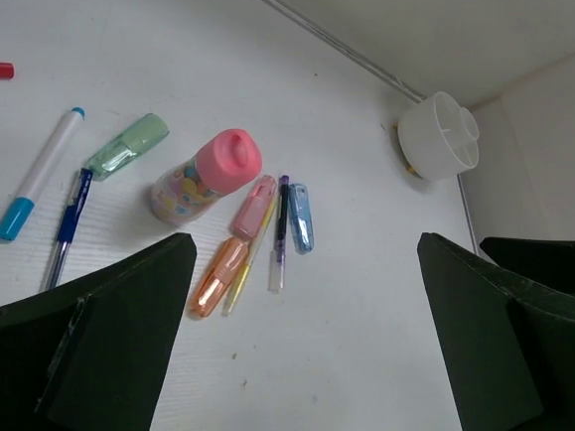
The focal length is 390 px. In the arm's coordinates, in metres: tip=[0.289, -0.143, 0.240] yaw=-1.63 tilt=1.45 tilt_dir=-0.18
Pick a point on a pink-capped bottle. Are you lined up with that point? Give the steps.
Pink-capped bottle: pixel (228, 162)
Going straight down, the gripper lands at: (109, 327)
Error right in the image ~ 0.018 m
Error up in the image ~ 0.098 m
Image right, in the arm's axes = (cos(yaw), sin(yaw)) = (cos(-1.63), sin(-1.63)) = (-0.059, -0.998)
Image up, in the arm's axes = (-sin(yaw), cos(yaw)) = (0.998, -0.059)
Move = error right * image right + error up * image up = 0.018 * (-0.059, -0.998) + 0.098 * (0.998, -0.059) = (0.097, -0.024) m
New position = tip + move = (0.289, -0.143) + (0.097, -0.024) = (0.386, -0.167) m
Distance to move = sqrt(0.097**2 + (-0.024)**2) = 0.100 m
Lined up (within 0.02 m)? 0.100 >= 0.02, so no
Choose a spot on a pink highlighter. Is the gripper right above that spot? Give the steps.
Pink highlighter: pixel (248, 221)
Going straight down, the gripper lands at: (109, 327)
Error right in the image ~ 0.106 m
Error up in the image ~ 0.119 m
Image right, in the arm's axes = (cos(yaw), sin(yaw)) = (cos(-1.63), sin(-1.63)) = (-0.059, -0.998)
Image up, in the arm's axes = (-sin(yaw), cos(yaw)) = (0.998, -0.059)
Move = error right * image right + error up * image up = 0.106 * (-0.059, -0.998) + 0.119 * (0.998, -0.059) = (0.113, -0.113) m
New position = tip + move = (0.289, -0.143) + (0.113, -0.113) = (0.402, -0.256) m
Distance to move = sqrt(0.113**2 + (-0.113)**2) = 0.160 m
Lined up (within 0.02 m)? 0.160 >= 0.02, so no
